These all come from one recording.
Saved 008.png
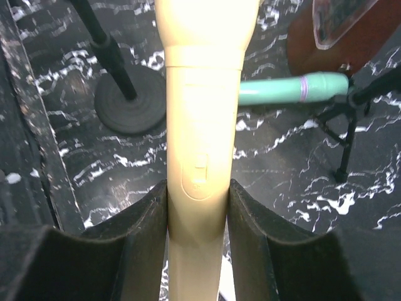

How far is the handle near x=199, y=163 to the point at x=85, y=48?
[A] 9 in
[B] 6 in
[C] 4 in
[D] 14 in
D
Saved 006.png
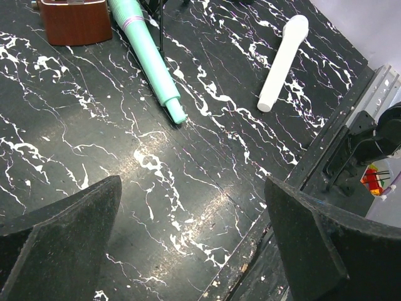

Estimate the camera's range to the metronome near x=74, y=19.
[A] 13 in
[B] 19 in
A
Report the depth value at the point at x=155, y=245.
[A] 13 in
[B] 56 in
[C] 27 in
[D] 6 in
A
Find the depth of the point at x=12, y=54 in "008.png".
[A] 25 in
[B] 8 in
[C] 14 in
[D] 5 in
C
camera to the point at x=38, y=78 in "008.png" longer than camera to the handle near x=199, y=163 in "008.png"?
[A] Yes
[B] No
A
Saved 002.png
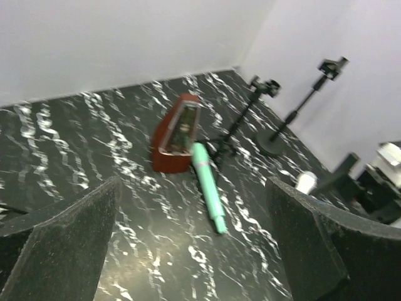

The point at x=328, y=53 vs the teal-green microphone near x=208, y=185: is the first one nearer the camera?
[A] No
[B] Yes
A
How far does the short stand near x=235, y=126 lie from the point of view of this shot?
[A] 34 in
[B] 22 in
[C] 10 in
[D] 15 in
B
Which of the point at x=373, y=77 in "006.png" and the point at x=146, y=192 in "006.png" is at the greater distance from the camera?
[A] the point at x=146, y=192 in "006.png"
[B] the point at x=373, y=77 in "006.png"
B
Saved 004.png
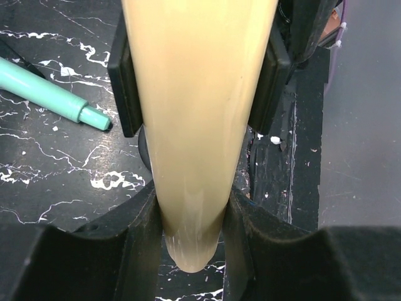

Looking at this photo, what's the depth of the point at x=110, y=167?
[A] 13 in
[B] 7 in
A
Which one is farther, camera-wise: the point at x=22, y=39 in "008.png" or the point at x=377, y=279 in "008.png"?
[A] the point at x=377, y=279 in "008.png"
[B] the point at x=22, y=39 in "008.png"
B
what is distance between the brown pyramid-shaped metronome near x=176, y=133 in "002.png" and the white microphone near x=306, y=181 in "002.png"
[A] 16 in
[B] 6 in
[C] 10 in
A
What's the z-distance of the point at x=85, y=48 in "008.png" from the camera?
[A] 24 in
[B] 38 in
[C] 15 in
C
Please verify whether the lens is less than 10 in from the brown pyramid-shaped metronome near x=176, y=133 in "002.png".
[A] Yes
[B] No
B
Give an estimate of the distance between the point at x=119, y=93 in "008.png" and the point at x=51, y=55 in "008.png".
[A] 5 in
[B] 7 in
A
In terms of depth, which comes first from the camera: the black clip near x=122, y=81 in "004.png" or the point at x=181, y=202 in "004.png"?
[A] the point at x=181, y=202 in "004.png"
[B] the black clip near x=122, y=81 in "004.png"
B
